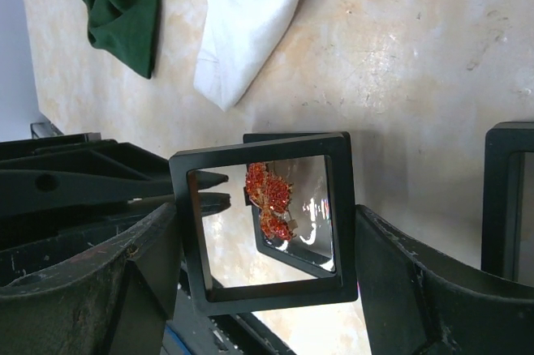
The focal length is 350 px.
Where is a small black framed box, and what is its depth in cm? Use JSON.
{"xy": [331, 289], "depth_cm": 14.2}
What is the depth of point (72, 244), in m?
0.163
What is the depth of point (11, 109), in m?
0.598
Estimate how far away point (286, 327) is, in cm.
21.8
